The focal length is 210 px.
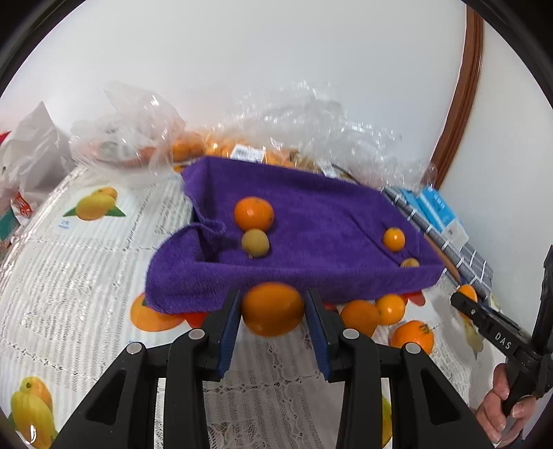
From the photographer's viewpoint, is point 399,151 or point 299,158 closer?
point 299,158

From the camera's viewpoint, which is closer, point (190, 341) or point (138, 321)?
point (190, 341)

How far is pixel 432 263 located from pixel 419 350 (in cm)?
25.8

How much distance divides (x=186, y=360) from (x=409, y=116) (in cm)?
70.3

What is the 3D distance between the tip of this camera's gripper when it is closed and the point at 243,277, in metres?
0.02

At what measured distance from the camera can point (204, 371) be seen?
0.210 feet

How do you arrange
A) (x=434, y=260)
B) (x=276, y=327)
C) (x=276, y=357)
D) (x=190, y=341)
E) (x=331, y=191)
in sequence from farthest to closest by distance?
1. (x=331, y=191)
2. (x=434, y=260)
3. (x=276, y=357)
4. (x=276, y=327)
5. (x=190, y=341)

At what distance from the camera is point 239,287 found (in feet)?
0.46

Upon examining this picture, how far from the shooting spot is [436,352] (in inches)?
6.22

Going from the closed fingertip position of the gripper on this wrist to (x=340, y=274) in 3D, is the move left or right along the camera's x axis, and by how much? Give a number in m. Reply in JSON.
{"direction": "right", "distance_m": 0.054}

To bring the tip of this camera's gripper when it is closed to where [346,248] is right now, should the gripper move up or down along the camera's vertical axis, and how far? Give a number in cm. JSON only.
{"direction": "up", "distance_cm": 2.5}

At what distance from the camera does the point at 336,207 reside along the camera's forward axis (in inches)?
12.70

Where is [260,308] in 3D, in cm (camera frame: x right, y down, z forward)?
(-0.7, 3.7, 11.0)

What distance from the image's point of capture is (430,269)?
214 mm

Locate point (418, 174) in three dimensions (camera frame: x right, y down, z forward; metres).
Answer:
(0.485, -0.219, 0.564)

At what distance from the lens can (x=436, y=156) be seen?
0.53 m

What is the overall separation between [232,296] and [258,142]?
1.111 ft

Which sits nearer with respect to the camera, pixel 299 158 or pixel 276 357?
pixel 276 357

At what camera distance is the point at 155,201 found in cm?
22.4

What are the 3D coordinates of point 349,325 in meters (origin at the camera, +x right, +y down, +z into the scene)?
(0.055, 0.061, 0.136)

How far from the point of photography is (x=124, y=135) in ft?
0.66

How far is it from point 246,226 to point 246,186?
0.10m

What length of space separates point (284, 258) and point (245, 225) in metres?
0.05

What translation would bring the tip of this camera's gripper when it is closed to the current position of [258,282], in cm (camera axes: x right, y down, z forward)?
(-1.0, -0.6, 1.2)

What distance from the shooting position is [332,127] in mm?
415

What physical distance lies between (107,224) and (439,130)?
2.892 feet

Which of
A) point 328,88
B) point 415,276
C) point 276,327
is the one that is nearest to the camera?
point 276,327
